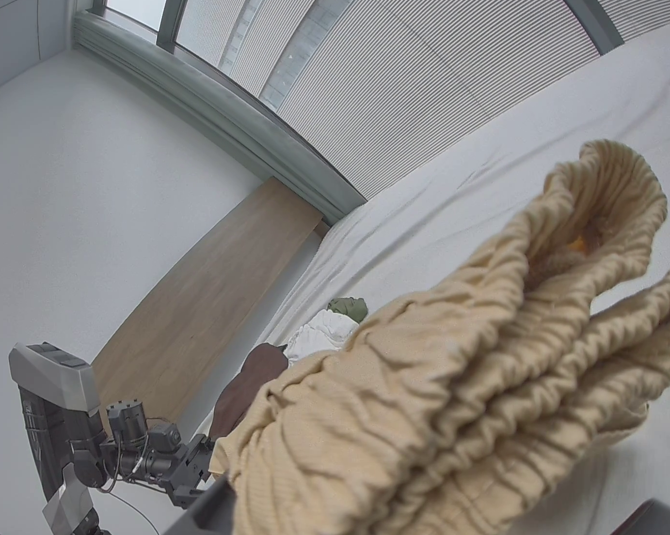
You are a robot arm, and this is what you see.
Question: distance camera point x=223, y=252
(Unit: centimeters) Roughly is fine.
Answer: Around 109 centimeters.

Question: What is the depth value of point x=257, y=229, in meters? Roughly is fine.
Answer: Around 1.23 meters.

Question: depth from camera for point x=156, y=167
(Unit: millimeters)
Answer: Around 1096 millimeters.

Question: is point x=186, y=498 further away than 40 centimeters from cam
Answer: Nope.

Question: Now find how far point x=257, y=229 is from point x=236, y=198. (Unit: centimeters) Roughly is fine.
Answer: Around 26 centimeters.

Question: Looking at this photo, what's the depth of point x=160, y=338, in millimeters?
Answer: Around 799 millimeters.

